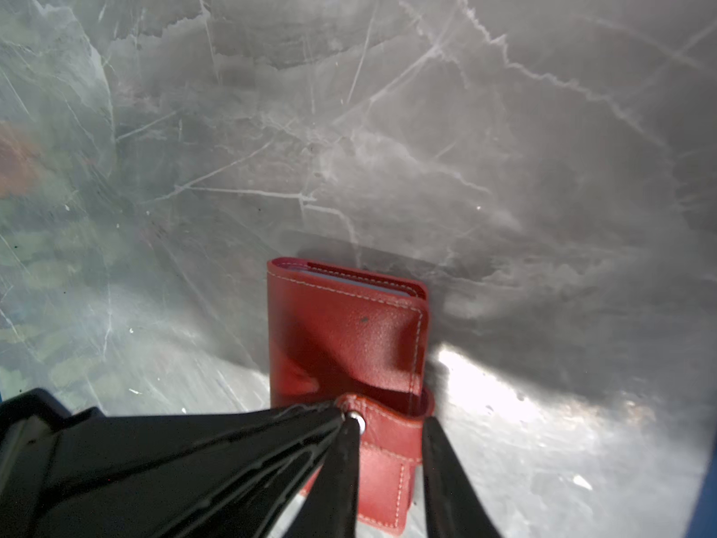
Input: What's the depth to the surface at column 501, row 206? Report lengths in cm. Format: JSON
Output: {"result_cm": 10.0}
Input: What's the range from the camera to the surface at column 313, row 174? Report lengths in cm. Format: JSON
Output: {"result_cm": 13.4}
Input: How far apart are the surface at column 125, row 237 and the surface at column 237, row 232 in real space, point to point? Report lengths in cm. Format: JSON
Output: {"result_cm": 11.1}
